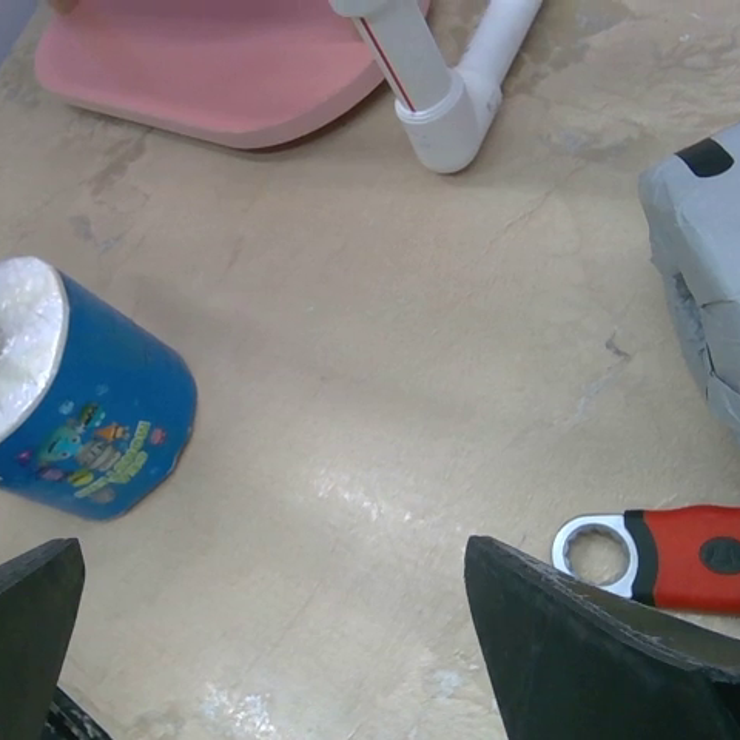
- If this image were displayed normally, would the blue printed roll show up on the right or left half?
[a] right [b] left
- [b] left
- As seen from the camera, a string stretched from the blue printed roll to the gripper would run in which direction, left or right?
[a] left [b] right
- [b] right
